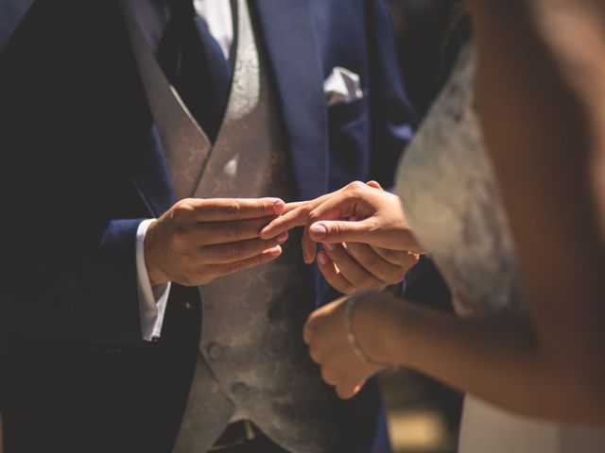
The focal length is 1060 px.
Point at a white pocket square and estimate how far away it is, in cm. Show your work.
Position in the image: (342, 87)
Edges: (325, 95), (359, 78)
Size in the image = √((359 - 325)² + (95 - 78)²) = 38 px
Physical size ≈ 4.5 cm
Distance from the camera = focal length · physical size / size in the image = 1060 · 4.5 / 38 = 125.5 cm
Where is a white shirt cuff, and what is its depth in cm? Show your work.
Position in the image: (147, 293)
Edges: (141, 222), (155, 338)
Size in the image = √((155 - 141)² + (338 - 222)²) = 117 px
Physical size ≈ 12.4 cm
Distance from the camera = focal length · physical size / size in the image = 1060 · 12.4 / 117 = 112.3 cm
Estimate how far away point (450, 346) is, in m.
0.799
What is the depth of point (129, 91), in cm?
112.7
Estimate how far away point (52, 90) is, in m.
1.107
